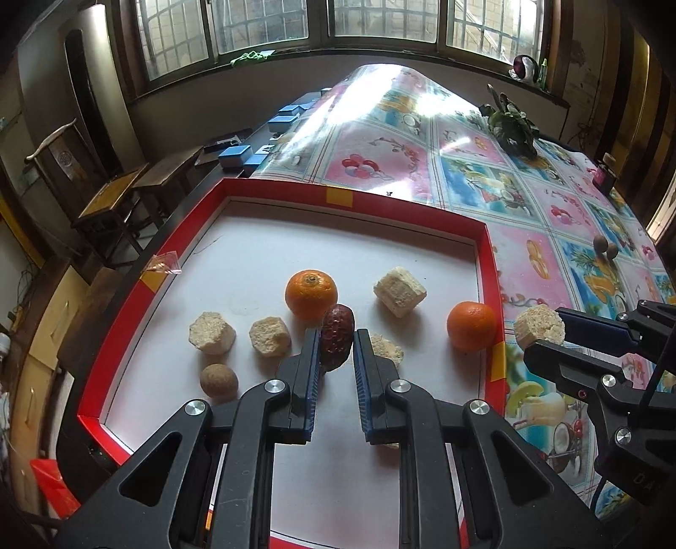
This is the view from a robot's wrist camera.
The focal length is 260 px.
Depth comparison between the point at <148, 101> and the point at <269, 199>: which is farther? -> The point at <148, 101>
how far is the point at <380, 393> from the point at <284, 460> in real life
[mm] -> ~90 millimetres
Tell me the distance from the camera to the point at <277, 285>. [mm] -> ~191 millimetres
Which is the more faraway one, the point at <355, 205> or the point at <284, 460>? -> The point at <355, 205>
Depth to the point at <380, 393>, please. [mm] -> ~77 millimetres
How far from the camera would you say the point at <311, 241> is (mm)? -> ~219 millimetres
